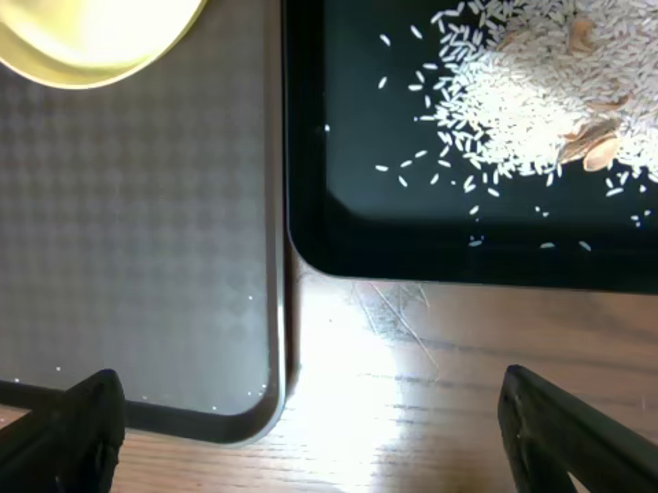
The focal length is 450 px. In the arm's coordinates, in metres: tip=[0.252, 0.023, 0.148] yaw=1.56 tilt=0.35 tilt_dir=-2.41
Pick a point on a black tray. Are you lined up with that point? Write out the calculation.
Black tray: at (372, 228)
Going straight down, the gripper lands at: (366, 274)
Error right in the picture ~ -0.001 m
Error up in the picture ~ 0.018 m
Picture right, in the arm's axes = (cos(yaw), sin(yaw)) = (cos(1.56), sin(1.56)) = (0.011, 1.000)
Picture up, in the arm's axes = (-sin(yaw), cos(yaw)) = (-1.000, 0.011)
Move = error right * picture right + error up * picture up = -0.001 * (0.011, 1.000) + 0.018 * (-1.000, 0.011) = (-0.018, -0.001) m
Goal = tip + move = (0.252, 0.023) + (-0.018, -0.001) = (0.234, 0.022) m
Distance to move = sqrt((-0.018)**2 + (-0.001)**2) = 0.018 m
Lined up (within 0.02 m)? 0.018 < 0.02, so yes
